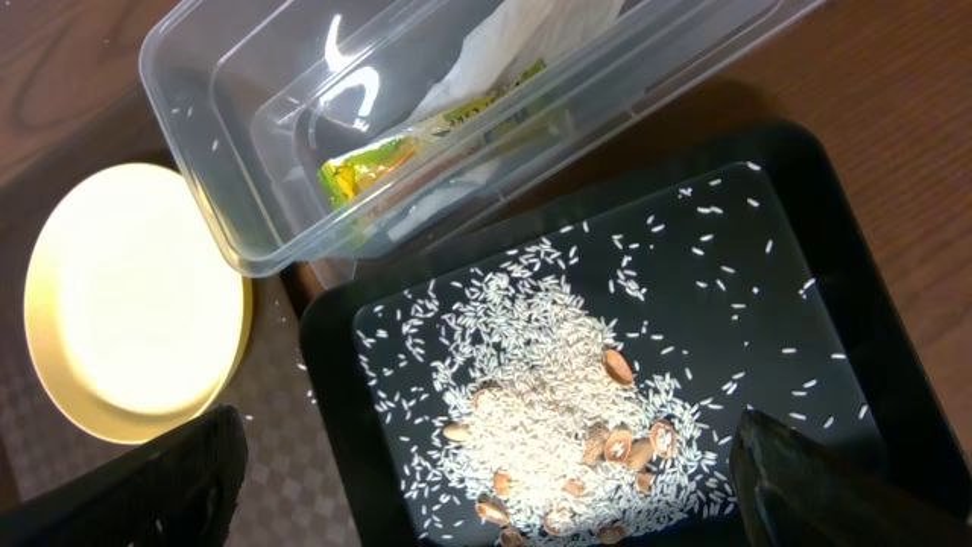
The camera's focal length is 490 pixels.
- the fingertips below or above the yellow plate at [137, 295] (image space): below
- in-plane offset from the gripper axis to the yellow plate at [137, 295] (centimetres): 24.4 left, 8.8 down
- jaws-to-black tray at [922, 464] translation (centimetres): 19.1 right, 9.3 down, 8.8 forward
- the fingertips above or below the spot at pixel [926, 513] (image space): above
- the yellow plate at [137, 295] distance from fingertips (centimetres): 34.9
